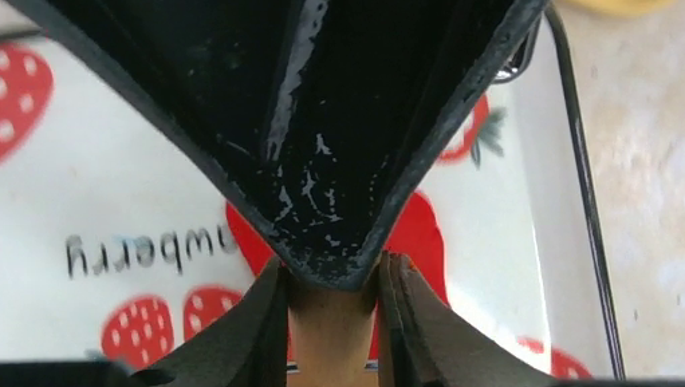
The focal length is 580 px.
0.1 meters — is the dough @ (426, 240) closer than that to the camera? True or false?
False.
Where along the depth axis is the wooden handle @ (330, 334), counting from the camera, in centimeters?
14.0 centimeters from the camera.
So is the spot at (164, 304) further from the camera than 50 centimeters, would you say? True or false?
False.
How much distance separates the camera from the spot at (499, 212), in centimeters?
Roughly 25.3 centimeters.
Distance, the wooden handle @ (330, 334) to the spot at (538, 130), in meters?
Approximately 0.157 meters.
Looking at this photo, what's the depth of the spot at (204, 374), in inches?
3.0 inches, roughly.
